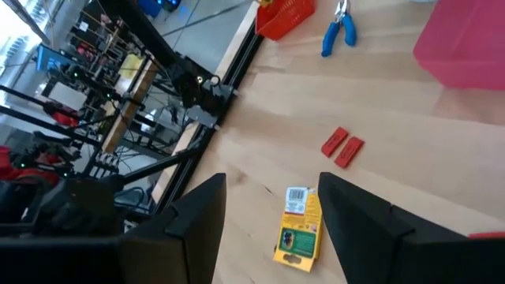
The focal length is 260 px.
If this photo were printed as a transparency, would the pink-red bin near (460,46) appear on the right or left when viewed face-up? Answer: right
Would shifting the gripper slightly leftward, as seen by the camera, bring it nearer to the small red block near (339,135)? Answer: no
